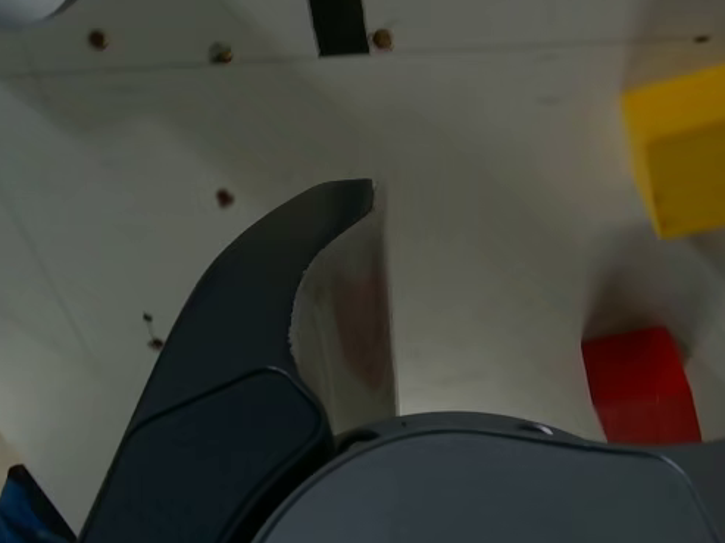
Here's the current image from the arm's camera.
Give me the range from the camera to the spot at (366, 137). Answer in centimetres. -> 23.7
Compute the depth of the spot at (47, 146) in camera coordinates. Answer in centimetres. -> 27.0
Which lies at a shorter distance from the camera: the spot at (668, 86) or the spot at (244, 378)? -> spot at (244, 378)
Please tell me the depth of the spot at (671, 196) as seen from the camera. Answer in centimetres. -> 18.7
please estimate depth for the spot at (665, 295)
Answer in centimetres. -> 25.7
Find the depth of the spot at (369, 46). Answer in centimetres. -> 21.4
